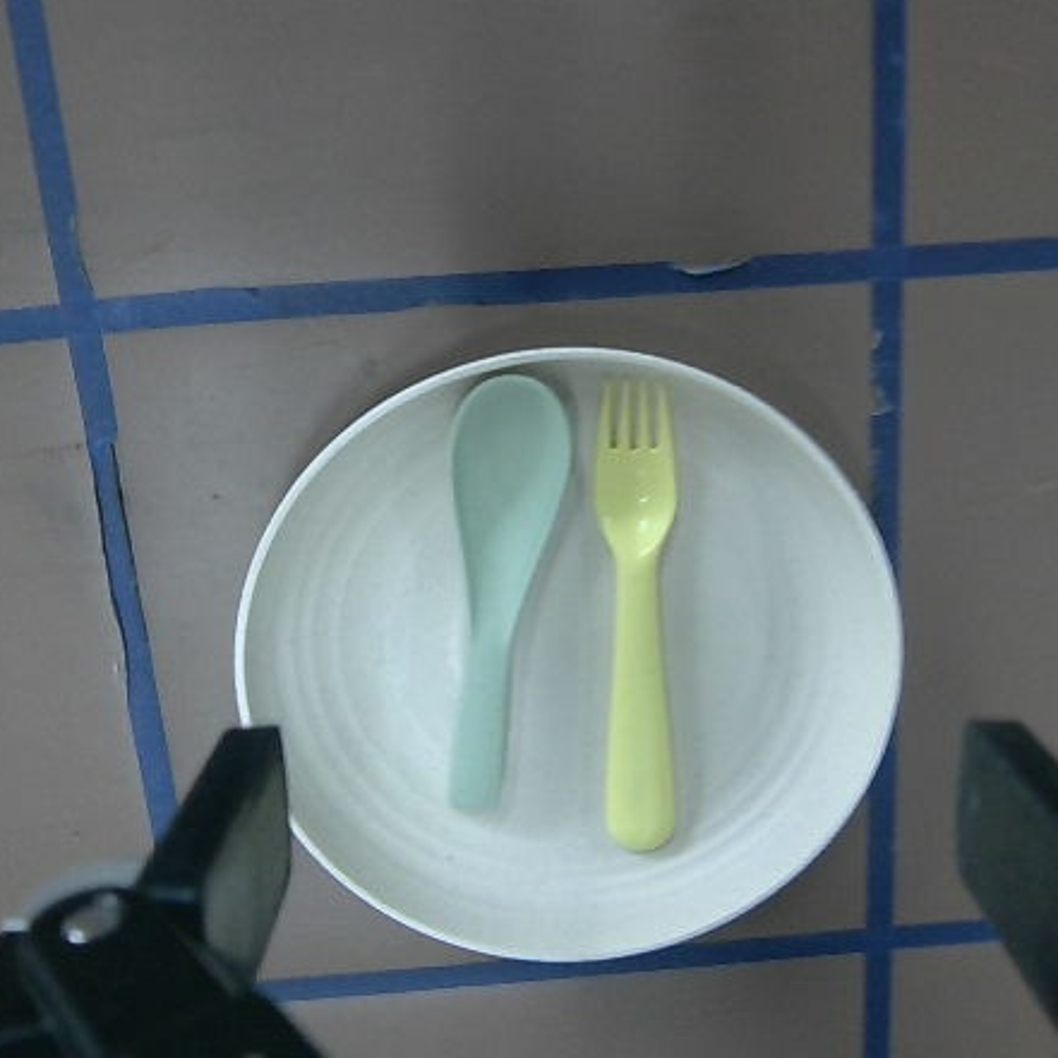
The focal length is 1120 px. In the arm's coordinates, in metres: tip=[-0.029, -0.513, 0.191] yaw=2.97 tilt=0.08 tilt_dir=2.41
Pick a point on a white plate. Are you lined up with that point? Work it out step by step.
White plate: at (778, 584)
Spot straight below the gripper: (553, 460)
Error right in the image ≈ 0.074 m
Error up in the image ≈ -0.046 m
Image right, in the arm's axes = (cos(yaw), sin(yaw)) = (cos(2.97), sin(2.97)) = (-0.985, 0.171)
Image up, in the arm's axes = (-sin(yaw), cos(yaw)) = (-0.171, -0.985)
Move = error right × image right + error up × image up = 0.074 × (-0.985, 0.171) + (-0.046) × (-0.171, -0.985) = (-0.065, 0.058) m
New position = tip + move = (-0.029, -0.513) + (-0.065, 0.058) = (-0.094, -0.455) m
Length of the move = √((-0.065)² + 0.058²) = 0.087 m
Lined up (within 0.02 m)? 0.087 ≥ 0.02, so no
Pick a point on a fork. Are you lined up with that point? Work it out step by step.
Fork: at (634, 445)
Spot straight below the gripper: (553, 460)
Error right in the image ≈ 0.026 m
Error up in the image ≈ 0.002 m
Image right, in the arm's axes = (cos(yaw), sin(yaw)) = (cos(2.97), sin(2.97)) = (-0.985, 0.171)
Image up, in the arm's axes = (-sin(yaw), cos(yaw)) = (-0.171, -0.985)
Move = error right × image right + error up × image up = 0.026 × (-0.985, 0.171) + 0.002 × (-0.171, -0.985) = (-0.026, 0.002) m
New position = tip + move = (-0.029, -0.513) + (-0.026, 0.002) = (-0.055, -0.511) m
Length of the move = √((-0.026)² + 0.002²) = 0.026 m
Lined up (within 0.02 m)? 0.026 ≥ 0.02, so no
